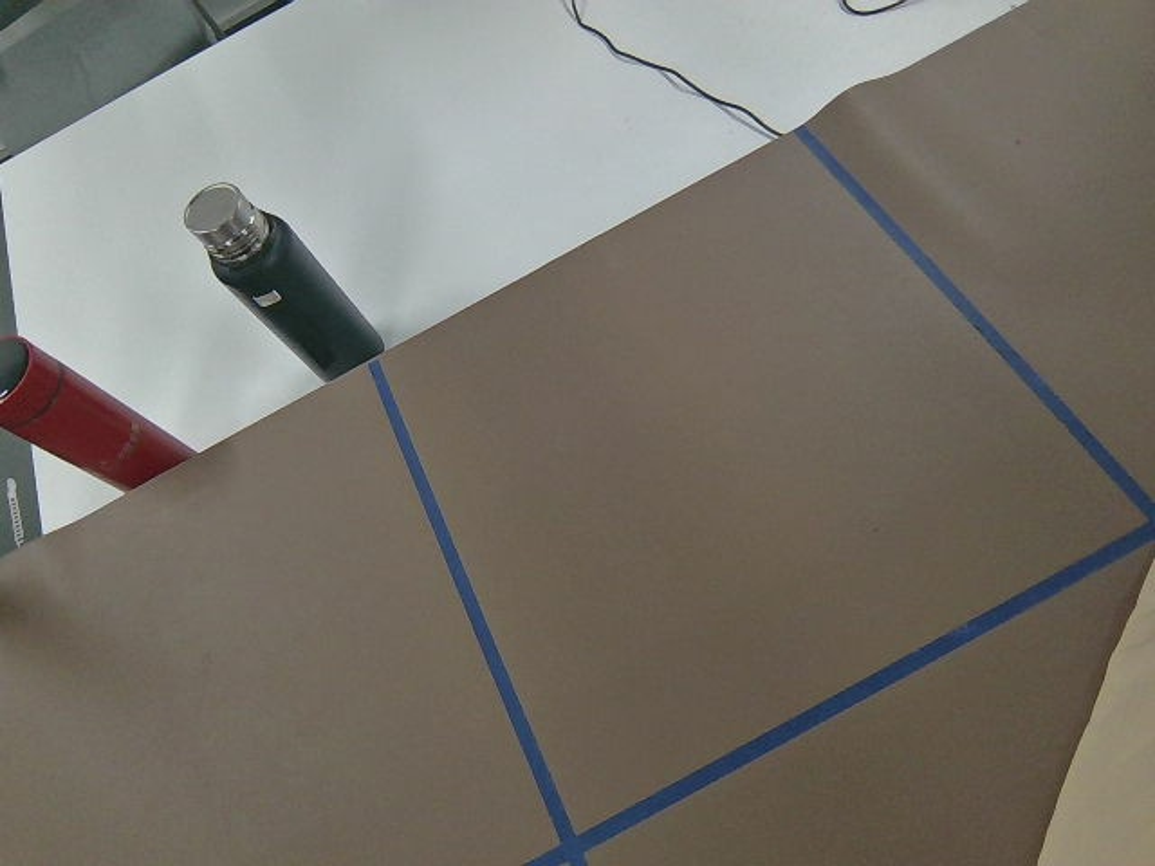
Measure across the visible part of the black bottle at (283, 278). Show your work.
True span ≈ 6.6 cm
Endpoints: (252, 309), (310, 252)
Span in the image = √((310 - 252)² + (309 - 252)²) = 81 px
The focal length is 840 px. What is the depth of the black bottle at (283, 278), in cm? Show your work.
Depth = focal length × true span / span in the image = 840 × 6.6 / 81 = 68.4 cm
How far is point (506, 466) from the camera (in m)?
0.617
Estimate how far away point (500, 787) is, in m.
0.521
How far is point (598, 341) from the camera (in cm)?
64.5
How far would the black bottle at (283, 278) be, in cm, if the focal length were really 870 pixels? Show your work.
Depth = focal length × true span / span in the image = 870 × 6.6 / 81 = 70.9 cm
